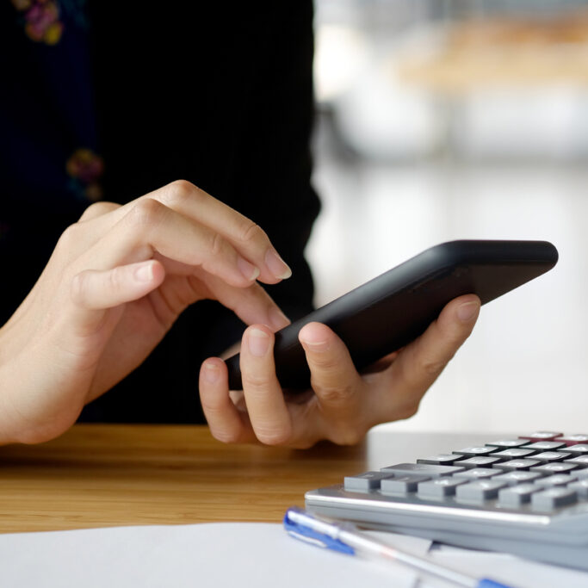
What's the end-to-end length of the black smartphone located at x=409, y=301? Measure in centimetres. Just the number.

14.0

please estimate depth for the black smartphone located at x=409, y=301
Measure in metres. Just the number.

0.622

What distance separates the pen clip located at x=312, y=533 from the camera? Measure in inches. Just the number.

21.9

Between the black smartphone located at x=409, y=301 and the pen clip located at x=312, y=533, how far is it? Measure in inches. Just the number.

4.4

